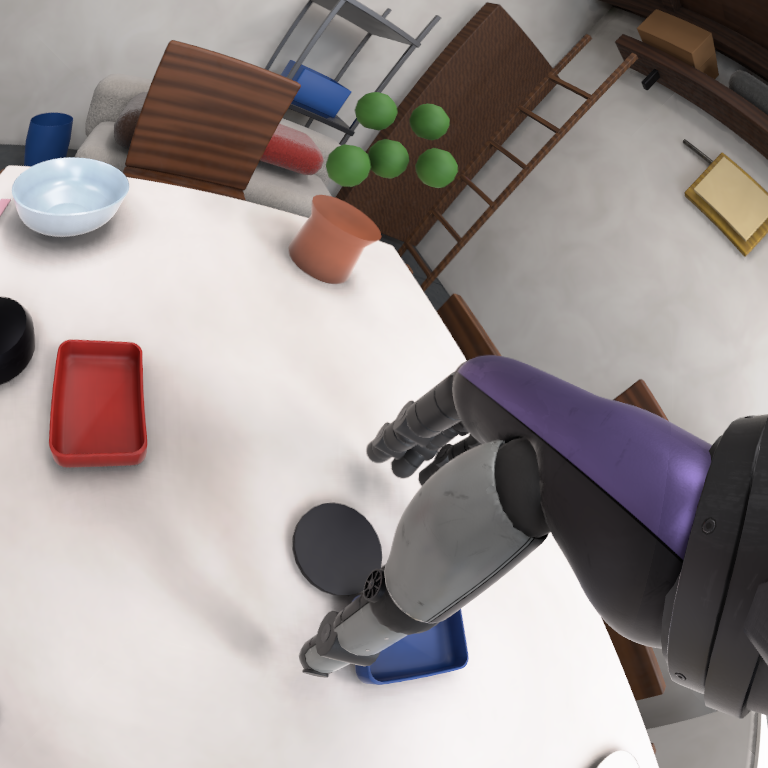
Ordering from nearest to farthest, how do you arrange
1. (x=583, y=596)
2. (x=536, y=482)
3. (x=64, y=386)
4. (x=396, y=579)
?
1. (x=536, y=482)
2. (x=396, y=579)
3. (x=64, y=386)
4. (x=583, y=596)

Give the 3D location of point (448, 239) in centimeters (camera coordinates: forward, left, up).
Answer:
(298.5, -56.0, 125.4)

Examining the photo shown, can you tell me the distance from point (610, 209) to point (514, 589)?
250.4cm

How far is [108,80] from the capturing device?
31.61 inches

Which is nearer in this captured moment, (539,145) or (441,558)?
(441,558)

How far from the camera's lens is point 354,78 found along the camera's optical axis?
1.846m

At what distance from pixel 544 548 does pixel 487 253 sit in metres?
2.635

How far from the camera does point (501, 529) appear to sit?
0.115 meters

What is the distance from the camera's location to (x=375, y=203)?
8.387 feet

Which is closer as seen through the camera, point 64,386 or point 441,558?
point 441,558

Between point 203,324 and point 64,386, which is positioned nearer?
point 64,386

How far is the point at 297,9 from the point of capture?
129.5 centimetres

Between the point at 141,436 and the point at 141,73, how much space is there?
7.914 feet

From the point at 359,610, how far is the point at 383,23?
1.995 metres

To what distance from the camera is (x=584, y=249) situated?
2.109m

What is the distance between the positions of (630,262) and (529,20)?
2.058 m

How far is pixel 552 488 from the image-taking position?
10.2cm

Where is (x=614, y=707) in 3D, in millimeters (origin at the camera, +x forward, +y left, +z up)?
(324, -354, -497)

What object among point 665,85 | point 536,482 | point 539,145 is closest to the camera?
point 536,482

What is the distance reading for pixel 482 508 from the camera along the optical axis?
0.119m

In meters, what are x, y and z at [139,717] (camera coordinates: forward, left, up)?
(0.126, 0.157, -0.214)

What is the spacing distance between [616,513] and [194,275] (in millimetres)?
463

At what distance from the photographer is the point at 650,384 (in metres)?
1.810
